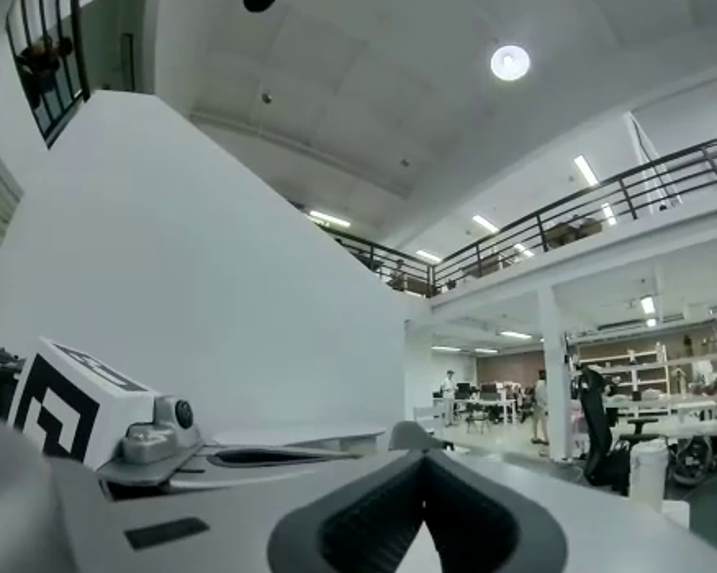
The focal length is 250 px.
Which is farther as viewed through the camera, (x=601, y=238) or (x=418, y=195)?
(x=418, y=195)

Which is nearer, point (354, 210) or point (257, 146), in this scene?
point (257, 146)

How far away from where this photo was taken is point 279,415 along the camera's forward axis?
5.383 ft

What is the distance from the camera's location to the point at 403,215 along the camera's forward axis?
633.8 centimetres

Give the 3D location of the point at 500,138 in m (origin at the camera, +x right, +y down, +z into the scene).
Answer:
(2.321, -2.757, 3.678)

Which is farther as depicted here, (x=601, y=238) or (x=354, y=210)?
(x=354, y=210)

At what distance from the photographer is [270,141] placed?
5130 mm

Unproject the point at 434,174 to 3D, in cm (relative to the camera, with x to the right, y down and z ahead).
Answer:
(155.8, -251.4, 513.0)

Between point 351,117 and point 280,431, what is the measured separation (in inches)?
202.25

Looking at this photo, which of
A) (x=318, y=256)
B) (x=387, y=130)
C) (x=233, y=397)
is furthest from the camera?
(x=387, y=130)

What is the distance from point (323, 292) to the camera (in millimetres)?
2192

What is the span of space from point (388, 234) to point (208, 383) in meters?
6.21

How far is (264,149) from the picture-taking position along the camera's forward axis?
5.48m

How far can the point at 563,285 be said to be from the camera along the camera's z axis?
8.215 ft

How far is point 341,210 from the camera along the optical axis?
718.3 centimetres

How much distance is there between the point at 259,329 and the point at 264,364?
24.7cm

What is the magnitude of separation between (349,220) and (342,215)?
255mm

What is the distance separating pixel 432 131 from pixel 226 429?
17.557 feet

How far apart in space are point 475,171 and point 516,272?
244.0 centimetres

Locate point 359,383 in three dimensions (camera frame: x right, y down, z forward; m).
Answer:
(-0.016, 0.839, 2.054)

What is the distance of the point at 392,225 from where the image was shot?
679.9cm

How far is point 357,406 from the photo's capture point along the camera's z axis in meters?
1.97

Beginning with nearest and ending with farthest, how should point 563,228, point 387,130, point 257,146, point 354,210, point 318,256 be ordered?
point 318,256
point 563,228
point 387,130
point 257,146
point 354,210
